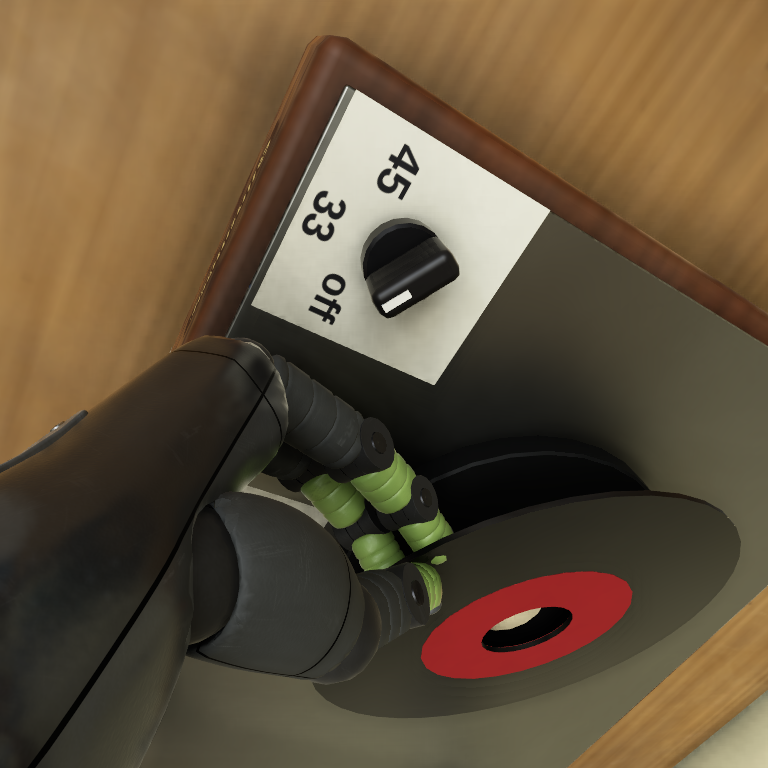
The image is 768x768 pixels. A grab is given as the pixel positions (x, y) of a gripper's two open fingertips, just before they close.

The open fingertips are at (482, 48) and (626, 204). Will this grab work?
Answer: No

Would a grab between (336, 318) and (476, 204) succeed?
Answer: Yes

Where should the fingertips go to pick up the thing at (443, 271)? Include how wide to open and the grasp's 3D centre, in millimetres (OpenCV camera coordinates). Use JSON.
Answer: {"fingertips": [[361, 195], [428, 303]], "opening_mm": 40, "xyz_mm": [4, -40, 179]}

